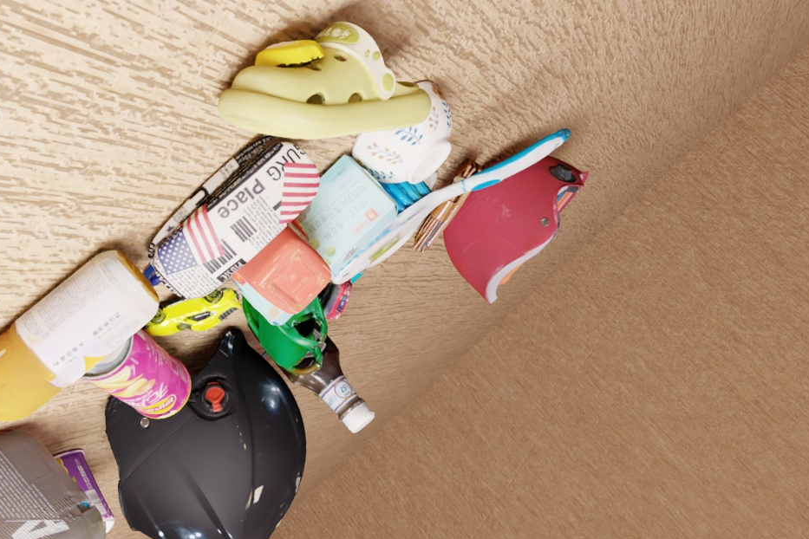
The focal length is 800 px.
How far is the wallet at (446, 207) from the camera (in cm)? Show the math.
Edges: (476, 161), (415, 251)
Physical span across the line of sight ≈ 14.2 cm
Apparent span = sqrt((476 - 415)^2 + (251 - 161)^2) = 109 px
Depth = focal length * physical span / apparent span = 800 * 14.2 / 109 = 104.2 cm
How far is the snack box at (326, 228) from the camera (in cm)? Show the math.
Edges: (375, 178), (257, 309)
Physical span across the line of sight ≈ 18.0 cm
Apparent span = sqrt((375 - 257)^2 + (309 - 178)^2) = 176 px
Depth = focal length * physical span / apparent span = 800 * 18.0 / 176 = 81.8 cm
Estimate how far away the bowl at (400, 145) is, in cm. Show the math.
Edges: (372, 175), (449, 107)
Physical span across the line of sight ≈ 10.5 cm
Apparent span = sqrt((449 - 372)^2 + (175 - 107)^2) = 103 px
Depth = focal length * physical span / apparent span = 800 * 10.5 / 103 = 81.6 cm
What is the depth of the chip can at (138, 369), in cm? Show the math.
Edges: (109, 354), (177, 411)
Physical span across the line of sight ≈ 8.7 cm
Apparent span = sqrt((177 - 109)^2 + (411 - 354)^2) = 89 px
Depth = focal length * physical span / apparent span = 800 * 8.7 / 89 = 78.2 cm
